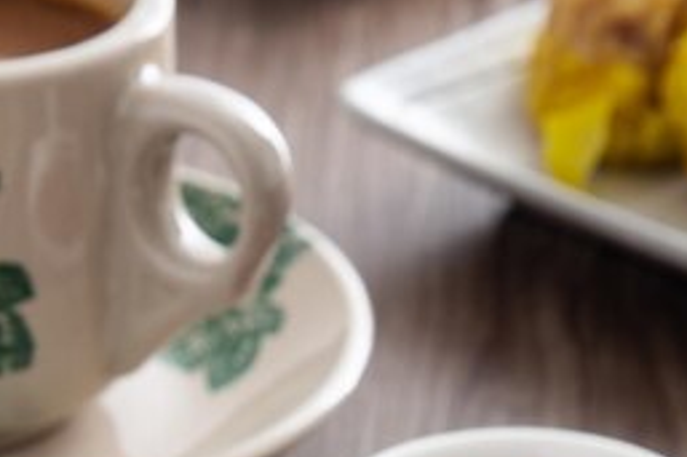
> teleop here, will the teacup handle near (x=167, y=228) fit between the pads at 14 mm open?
no
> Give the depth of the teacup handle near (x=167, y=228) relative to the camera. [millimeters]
610
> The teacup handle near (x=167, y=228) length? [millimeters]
47
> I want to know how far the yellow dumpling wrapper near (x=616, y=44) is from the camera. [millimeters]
699
